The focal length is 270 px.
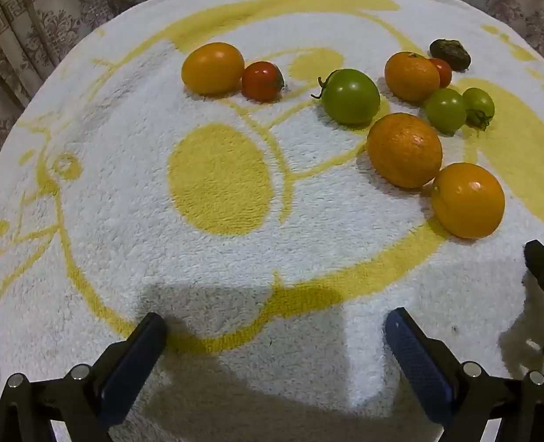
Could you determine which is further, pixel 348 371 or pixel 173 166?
pixel 173 166

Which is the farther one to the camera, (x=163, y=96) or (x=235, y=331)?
(x=163, y=96)

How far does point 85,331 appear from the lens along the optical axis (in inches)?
4.14

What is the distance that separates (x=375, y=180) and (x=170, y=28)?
0.274 m

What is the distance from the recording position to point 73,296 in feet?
0.373

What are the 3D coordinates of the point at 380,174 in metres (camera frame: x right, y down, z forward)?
(0.055, -0.024, 0.129)

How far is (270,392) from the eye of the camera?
0.307 feet

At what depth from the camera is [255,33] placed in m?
0.213

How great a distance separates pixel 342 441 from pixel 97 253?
0.151 metres

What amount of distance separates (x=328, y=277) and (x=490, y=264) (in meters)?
0.093

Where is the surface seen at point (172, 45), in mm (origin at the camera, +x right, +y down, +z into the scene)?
(-97, -173, 211)

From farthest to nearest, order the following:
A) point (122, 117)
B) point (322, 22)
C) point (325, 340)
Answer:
point (322, 22) > point (122, 117) > point (325, 340)

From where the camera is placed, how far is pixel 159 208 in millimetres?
134

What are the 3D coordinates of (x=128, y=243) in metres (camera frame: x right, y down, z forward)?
(-0.075, 0.011, 0.126)

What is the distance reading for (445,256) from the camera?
4.46 inches

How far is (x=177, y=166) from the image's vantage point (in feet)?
0.476

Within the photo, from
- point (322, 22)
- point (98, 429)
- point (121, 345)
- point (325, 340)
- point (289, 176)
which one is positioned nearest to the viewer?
point (98, 429)

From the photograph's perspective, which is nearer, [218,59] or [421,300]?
[421,300]

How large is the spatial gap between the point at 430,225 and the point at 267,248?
8.4 cm

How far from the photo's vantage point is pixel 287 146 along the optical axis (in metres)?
0.147

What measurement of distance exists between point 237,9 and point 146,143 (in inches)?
8.66

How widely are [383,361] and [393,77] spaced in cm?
17.1

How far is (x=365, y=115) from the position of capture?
0.464 ft
